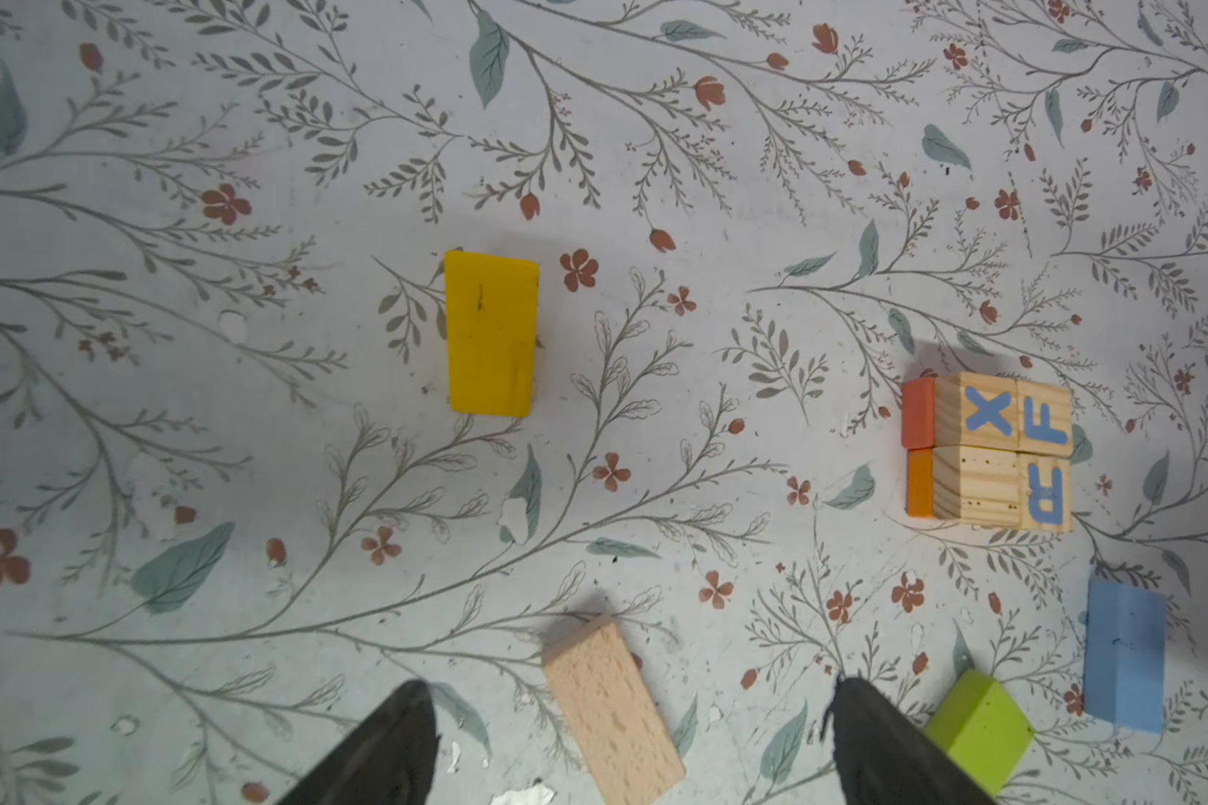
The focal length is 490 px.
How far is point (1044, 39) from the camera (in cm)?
28.3
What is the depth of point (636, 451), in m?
0.201
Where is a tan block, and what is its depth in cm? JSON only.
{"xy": [614, 719], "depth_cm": 17.3}
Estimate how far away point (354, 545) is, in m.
0.173
